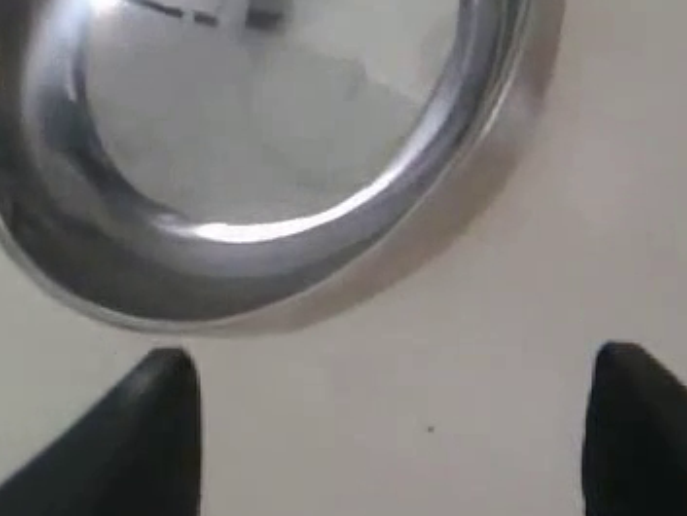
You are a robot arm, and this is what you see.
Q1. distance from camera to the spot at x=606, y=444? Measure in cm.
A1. That's 11.0 cm.

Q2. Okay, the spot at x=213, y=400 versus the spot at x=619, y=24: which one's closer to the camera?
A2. It's the spot at x=619, y=24.

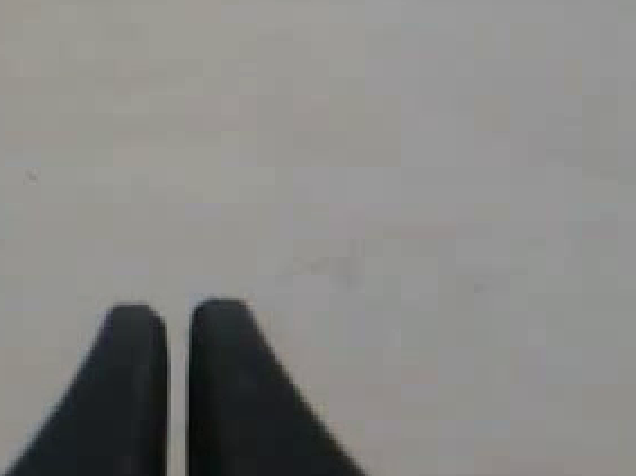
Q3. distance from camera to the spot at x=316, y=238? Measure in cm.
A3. That's 35.7 cm.

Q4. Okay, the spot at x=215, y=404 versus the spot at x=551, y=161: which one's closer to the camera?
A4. It's the spot at x=215, y=404.

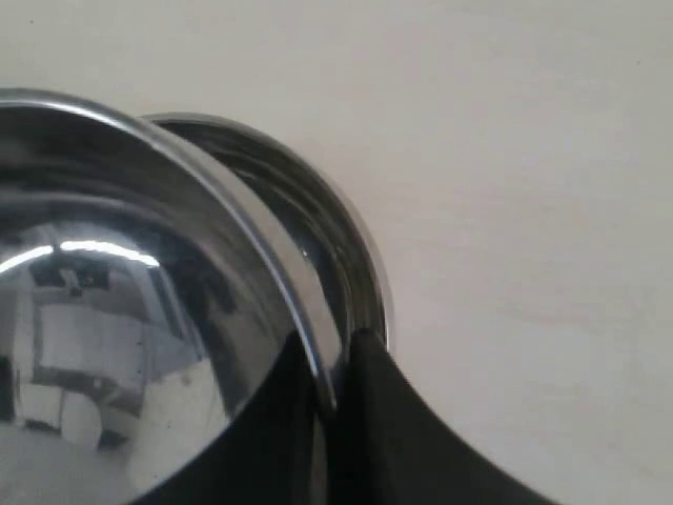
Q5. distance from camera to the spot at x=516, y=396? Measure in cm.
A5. That's 19.2 cm.

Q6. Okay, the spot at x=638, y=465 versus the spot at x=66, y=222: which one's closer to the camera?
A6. It's the spot at x=66, y=222.

